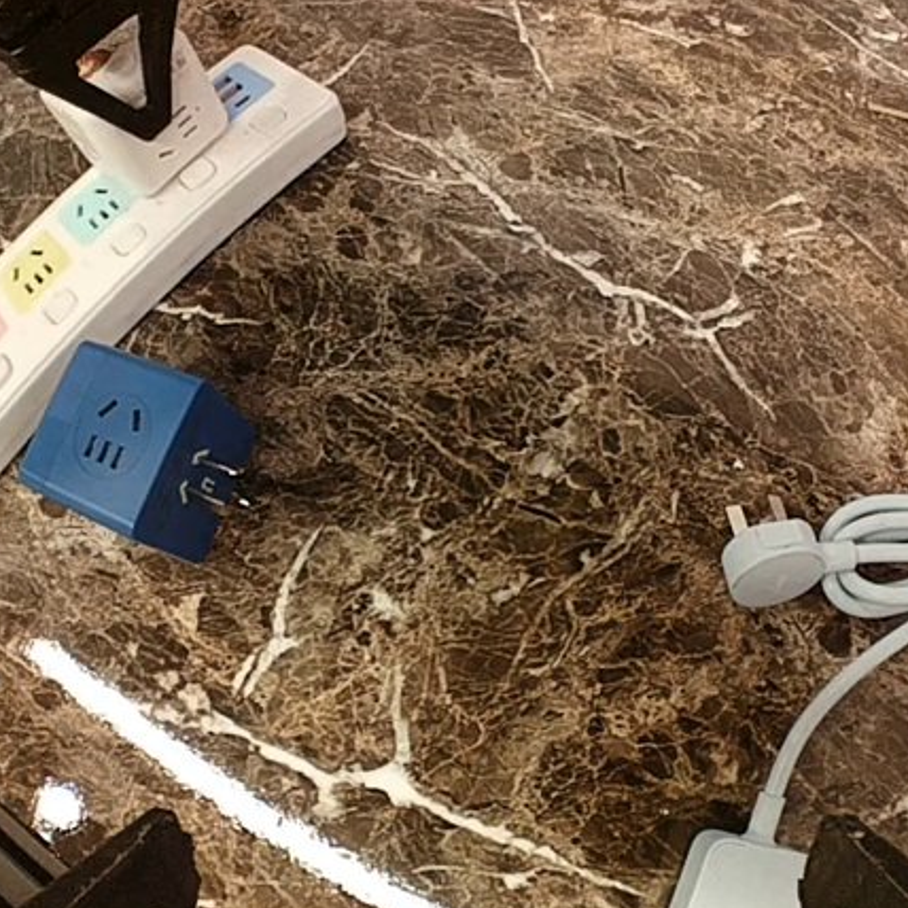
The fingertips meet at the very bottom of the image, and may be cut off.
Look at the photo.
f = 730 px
how far ahead of the gripper tips is the plug located at (141, 446) along its axis
(1) 144 mm (2) 268 mm (3) 497 mm
1
Is the plug located at (141, 446) left or right of the robot hand?
(1) right (2) left
2
